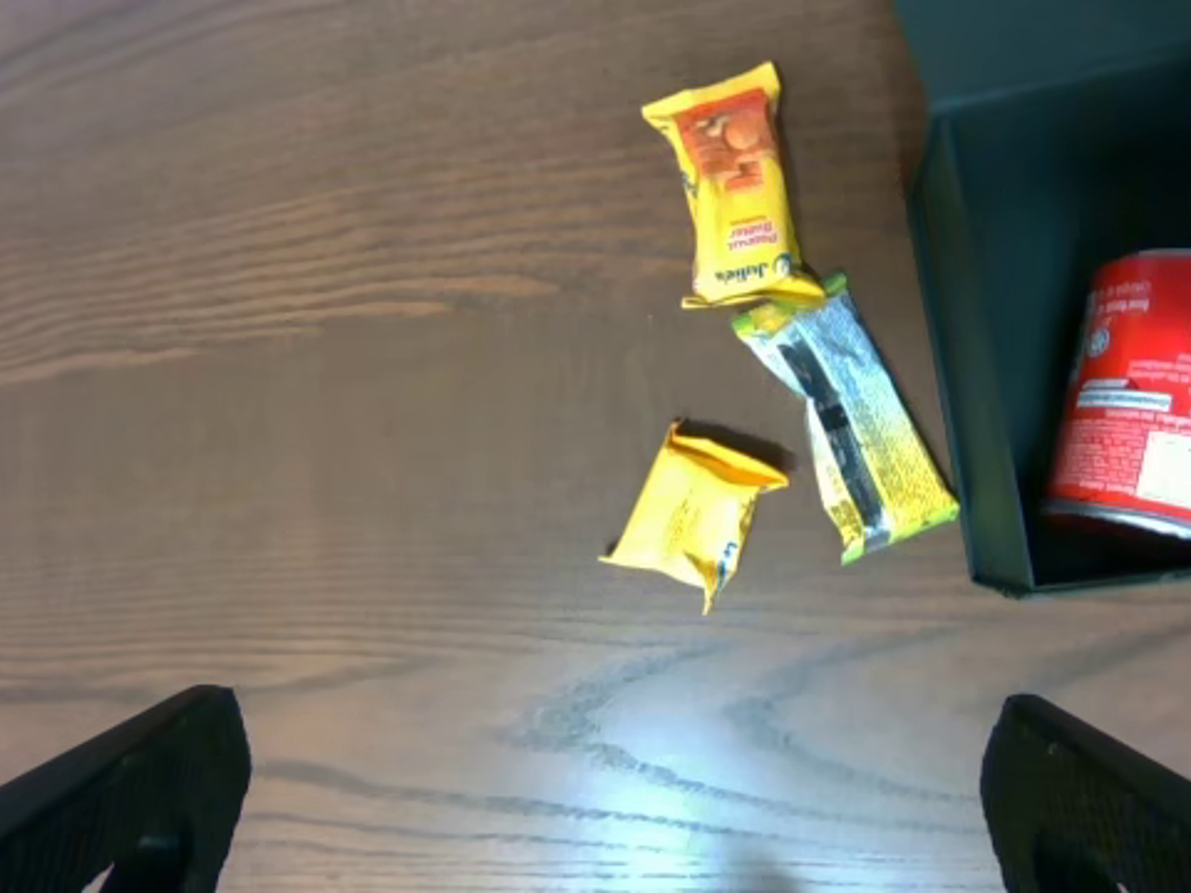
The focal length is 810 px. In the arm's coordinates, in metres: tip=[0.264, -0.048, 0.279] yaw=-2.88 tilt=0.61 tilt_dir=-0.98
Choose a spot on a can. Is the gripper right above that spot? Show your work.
Can: pixel (1172, 395)
Where the gripper would land: (745, 594)
Error right in the image ≈ 0.153 m
Error up in the image ≈ 0.075 m
Image right, in the arm's axes = (cos(yaw), sin(yaw)) = (cos(-2.88), sin(-2.88)) = (-0.966, -0.259)
Image up, in the arm's axes = (-sin(yaw), cos(yaw)) = (0.259, -0.966)
Move = error right × image right + error up × image up = 0.153 × (-0.966, -0.259) + 0.075 × (0.259, -0.966) = (-0.128, -0.112) m
New position = tip + move = (0.264, -0.048) + (-0.128, -0.112) = (0.136, -0.160) m
Length of the move = √((-0.128)² + (-0.112)²) = 0.170 m
Lined up (within 0.02 m)? 0.170 ≥ 0.02, so no
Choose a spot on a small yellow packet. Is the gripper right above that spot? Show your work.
Small yellow packet: pixel (695, 507)
Where the gripper would land: (745, 594)
Error right in the image ≈ -0.020 m
Error up in the image ≈ 0.038 m
Image right, in the arm's axes = (cos(yaw), sin(yaw)) = (cos(-2.88), sin(-2.88)) = (-0.966, -0.259)
Image up, in the arm's axes = (-sin(yaw), cos(yaw)) = (0.259, -0.966)
Move = error right × image right + error up × image up = -0.020 × (-0.966, -0.259) + 0.038 × (0.259, -0.966) = (0.029, -0.032) m
New position = tip + move = (0.264, -0.048) + (0.029, -0.032) = (0.293, -0.080) m
Length of the move = √(0.029² + (-0.032)²) = 0.043 m
Lined up (within 0.02 m)? 0.043 ≥ 0.02, so no
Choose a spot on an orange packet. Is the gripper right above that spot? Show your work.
Orange packet: pixel (733, 184)
Where the gripper would land: (745, 594)
Error right in the image ≈ -0.001 m
Error up in the image ≈ 0.185 m
Image right, in the arm's axes = (cos(yaw), sin(yaw)) = (cos(-2.88), sin(-2.88)) = (-0.966, -0.259)
Image up, in the arm's axes = (-sin(yaw), cos(yaw)) = (0.259, -0.966)
Move = error right × image right + error up × image up = -0.001 × (-0.966, -0.259) + 0.185 × (0.259, -0.966) = (0.049, -0.178) m
New position = tip + move = (0.264, -0.048) + (0.049, -0.178) = (0.313, -0.226) m
Length of the move = √(0.049² + (-0.178)²) = 0.185 m
Lined up (within 0.02 m)? 0.185 ≥ 0.02, so no
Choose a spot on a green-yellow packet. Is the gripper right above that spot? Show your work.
Green-yellow packet: pixel (864, 425)
Where the gripper would land: (745, 594)
Error right in the image ≈ 0.053 m
Error up in the image ≈ 0.074 m
Image right, in the arm's axes = (cos(yaw), sin(yaw)) = (cos(-2.88), sin(-2.88)) = (-0.966, -0.259)
Image up, in the arm's axes = (-sin(yaw), cos(yaw)) = (0.259, -0.966)
Move = error right × image right + error up × image up = 0.053 × (-0.966, -0.259) + 0.074 × (0.259, -0.966) = (-0.032, -0.085) m
New position = tip + move = (0.264, -0.048) + (-0.032, -0.085) = (0.232, -0.133) m
Length of the move = √((-0.032)² + (-0.085)²) = 0.091 m
Lined up (within 0.02 m)? 0.091 ≥ 0.02, so no
